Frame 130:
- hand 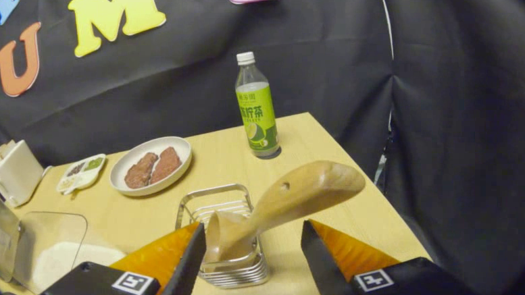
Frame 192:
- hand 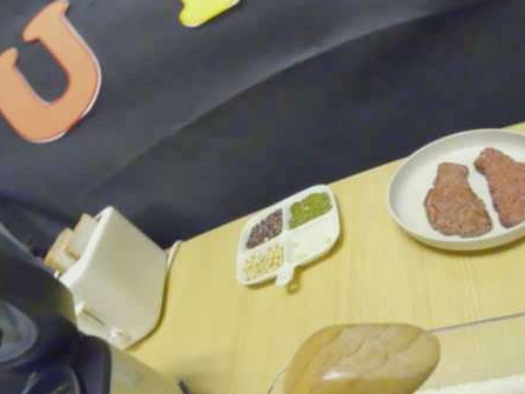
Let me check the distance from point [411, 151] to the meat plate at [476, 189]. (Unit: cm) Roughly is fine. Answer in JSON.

{"answer_cm": 28}

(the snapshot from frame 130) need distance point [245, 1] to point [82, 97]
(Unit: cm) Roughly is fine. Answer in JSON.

{"answer_cm": 66}

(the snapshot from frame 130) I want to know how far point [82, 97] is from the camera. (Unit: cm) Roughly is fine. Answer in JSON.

{"answer_cm": 54}

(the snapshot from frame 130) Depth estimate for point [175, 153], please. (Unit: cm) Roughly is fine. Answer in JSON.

{"answer_cm": 47}

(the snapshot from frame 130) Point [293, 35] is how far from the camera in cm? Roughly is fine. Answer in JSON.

{"answer_cm": 59}

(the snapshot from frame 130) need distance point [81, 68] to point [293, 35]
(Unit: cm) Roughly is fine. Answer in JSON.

{"answer_cm": 73}

